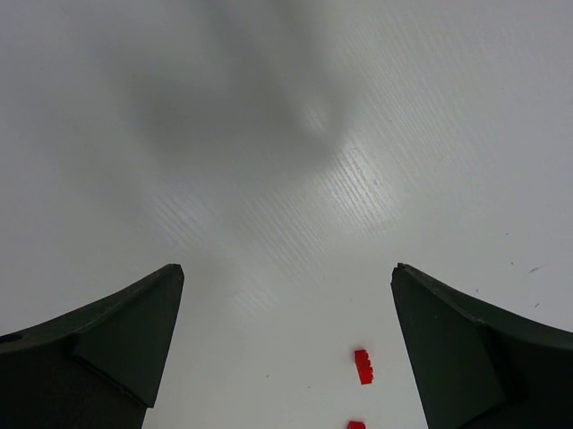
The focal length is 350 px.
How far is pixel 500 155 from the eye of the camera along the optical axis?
0.245m

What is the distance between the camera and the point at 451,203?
258 mm

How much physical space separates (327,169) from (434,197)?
0.082 meters

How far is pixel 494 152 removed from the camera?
0.800ft

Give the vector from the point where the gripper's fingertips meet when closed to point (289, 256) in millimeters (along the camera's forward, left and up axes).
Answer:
(121, 0, -8)

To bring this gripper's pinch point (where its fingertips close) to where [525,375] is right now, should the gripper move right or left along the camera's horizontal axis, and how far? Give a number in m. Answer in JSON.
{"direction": "right", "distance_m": 0.047}

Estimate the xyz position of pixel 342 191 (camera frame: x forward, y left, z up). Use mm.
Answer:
(251, -35, 19)

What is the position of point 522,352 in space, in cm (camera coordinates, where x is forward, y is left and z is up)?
(6.6, -4.4, -2.5)

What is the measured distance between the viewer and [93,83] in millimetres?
214

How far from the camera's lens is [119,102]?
8.63 inches

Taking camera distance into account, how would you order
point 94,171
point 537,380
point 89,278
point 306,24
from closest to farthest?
point 537,380, point 306,24, point 94,171, point 89,278

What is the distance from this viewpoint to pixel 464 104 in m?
0.230

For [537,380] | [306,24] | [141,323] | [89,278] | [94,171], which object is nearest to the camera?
[537,380]

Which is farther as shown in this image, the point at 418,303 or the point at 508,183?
the point at 508,183

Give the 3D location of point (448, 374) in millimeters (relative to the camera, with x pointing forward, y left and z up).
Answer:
(97, -43, -44)

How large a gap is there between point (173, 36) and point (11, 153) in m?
0.134

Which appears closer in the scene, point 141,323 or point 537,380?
point 537,380

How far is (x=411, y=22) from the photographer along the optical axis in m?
0.209

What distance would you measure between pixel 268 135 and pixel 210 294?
13.5cm

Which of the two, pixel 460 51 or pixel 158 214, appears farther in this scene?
pixel 158 214

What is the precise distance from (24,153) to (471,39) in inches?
11.60

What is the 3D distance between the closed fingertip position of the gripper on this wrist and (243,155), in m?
0.113

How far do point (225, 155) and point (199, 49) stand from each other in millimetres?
66

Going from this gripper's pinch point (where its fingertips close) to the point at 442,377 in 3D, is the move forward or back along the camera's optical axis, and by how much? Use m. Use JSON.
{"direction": "back", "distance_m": 0.048}

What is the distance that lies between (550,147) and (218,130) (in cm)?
23.0

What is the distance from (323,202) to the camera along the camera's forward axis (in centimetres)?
25.3

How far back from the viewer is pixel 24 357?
6.0cm
